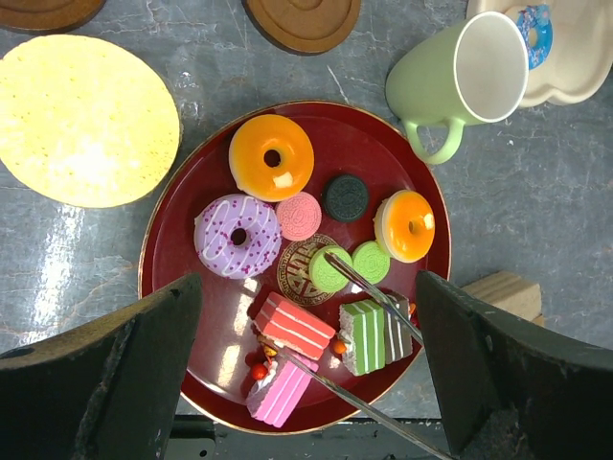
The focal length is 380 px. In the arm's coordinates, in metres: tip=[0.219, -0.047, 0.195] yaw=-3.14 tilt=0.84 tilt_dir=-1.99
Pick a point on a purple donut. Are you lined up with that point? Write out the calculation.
Purple donut: at (237, 234)
Going straight down, the gripper lands at: (226, 235)
Gap right in the image ≈ 0.013 m
Gap up in the image ≈ -0.002 m
Image right, in the arm's axes = (cos(yaw), sin(yaw)) = (cos(-3.14), sin(-3.14)) = (-1.000, -0.002)
Image up, in the arm's axes = (-sin(yaw), cos(yaw)) = (0.002, -1.000)
Move = gap right · image right + gap up · image up = 0.013 · (-1.000, -0.002) + (-0.002) · (0.002, -1.000) = (-0.013, 0.002) m
New position = tip + move = (0.219, -0.047) + (-0.013, 0.002) = (0.206, -0.045) m
Length of the move = √((-0.013)² + 0.002²) = 0.013 m
Lined up (within 0.02 m)? 0.013 < 0.02, so yes
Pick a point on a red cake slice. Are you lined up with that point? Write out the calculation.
Red cake slice: at (285, 323)
Going straight down, the gripper lands at: (226, 235)
Gap right in the image ≈ 0.050 m
Gap up in the image ≈ -0.079 m
Image right, in the arm's axes = (cos(yaw), sin(yaw)) = (cos(-3.14), sin(-3.14)) = (-1.000, -0.002)
Image up, in the arm's axes = (-sin(yaw), cos(yaw)) = (0.002, -1.000)
Move = gap right · image right + gap up · image up = 0.050 · (-1.000, -0.002) + (-0.079) · (0.002, -1.000) = (-0.050, 0.079) m
New position = tip + move = (0.219, -0.047) + (-0.050, 0.079) = (0.169, 0.032) m
Length of the move = √((-0.050)² + 0.079²) = 0.093 m
Lined up (within 0.02 m)? 0.093 ≥ 0.02, so no
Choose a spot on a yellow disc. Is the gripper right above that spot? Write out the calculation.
Yellow disc: at (90, 129)
Going straight down, the gripper lands at: (226, 235)
Gap right in the image ≈ -0.086 m
Gap up in the image ≈ 0.073 m
Image right, in the arm's axes = (cos(yaw), sin(yaw)) = (cos(-3.14), sin(-3.14)) = (-1.000, -0.002)
Image up, in the arm's axes = (-sin(yaw), cos(yaw)) = (0.002, -1.000)
Move = gap right · image right + gap up · image up = -0.086 · (-1.000, -0.002) + 0.073 · (0.002, -1.000) = (0.086, -0.073) m
New position = tip + move = (0.219, -0.047) + (0.086, -0.073) = (0.305, -0.120) m
Length of the move = √(0.086² + (-0.073)²) = 0.113 m
Lined up (within 0.02 m)? 0.113 ≥ 0.02, so no
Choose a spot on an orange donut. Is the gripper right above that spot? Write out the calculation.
Orange donut: at (271, 149)
Going straight down, the gripper lands at: (226, 235)
Gap right in the image ≈ 0.037 m
Gap up in the image ≈ 0.066 m
Image right, in the arm's axes = (cos(yaw), sin(yaw)) = (cos(-3.14), sin(-3.14)) = (-1.000, -0.002)
Image up, in the arm's axes = (-sin(yaw), cos(yaw)) = (0.002, -1.000)
Move = gap right · image right + gap up · image up = 0.037 · (-1.000, -0.002) + 0.066 · (0.002, -1.000) = (-0.037, -0.066) m
New position = tip + move = (0.219, -0.047) + (-0.037, -0.066) = (0.182, -0.113) m
Length of the move = √((-0.037)² + (-0.066)²) = 0.076 m
Lined up (within 0.02 m)? 0.076 ≥ 0.02, so no
